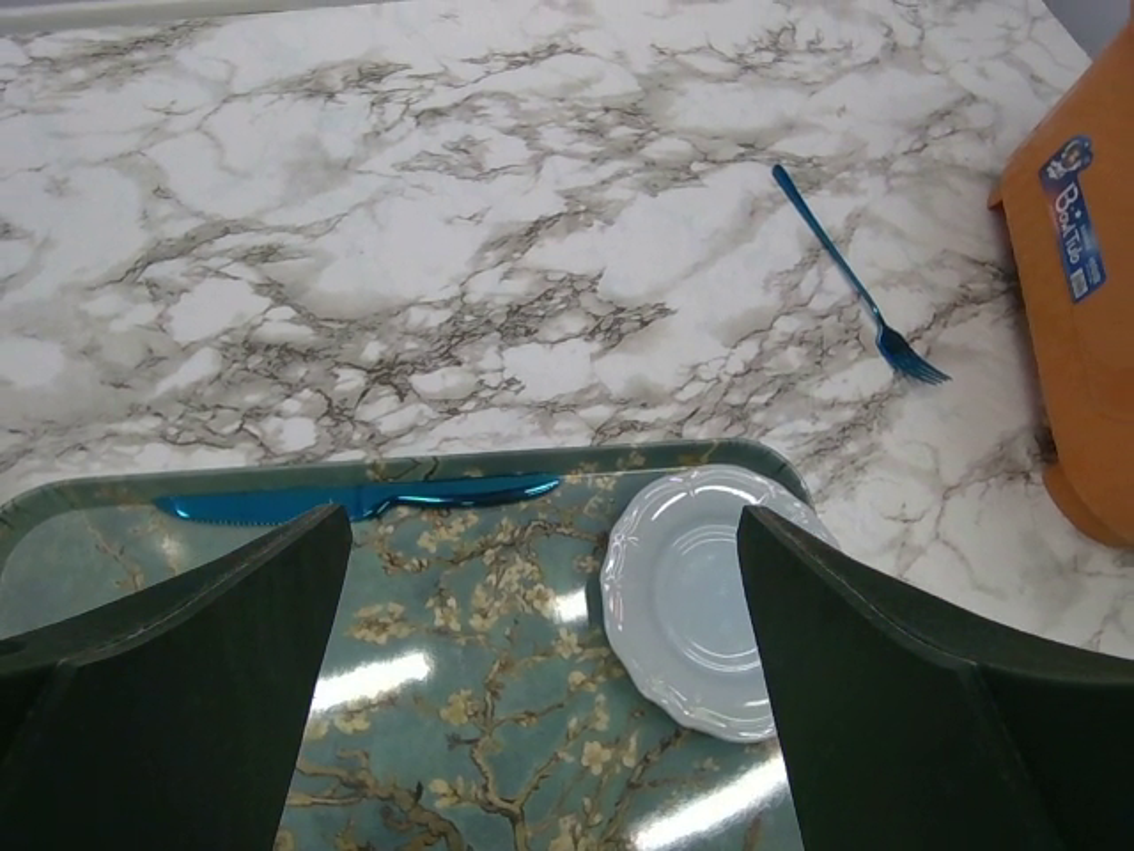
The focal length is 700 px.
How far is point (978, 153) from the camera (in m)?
0.602
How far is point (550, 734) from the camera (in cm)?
35.3
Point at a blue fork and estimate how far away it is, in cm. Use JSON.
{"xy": [892, 344], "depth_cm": 49.9}
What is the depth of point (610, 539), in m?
0.378
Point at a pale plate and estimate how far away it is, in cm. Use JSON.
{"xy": [675, 612], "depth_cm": 38.1}
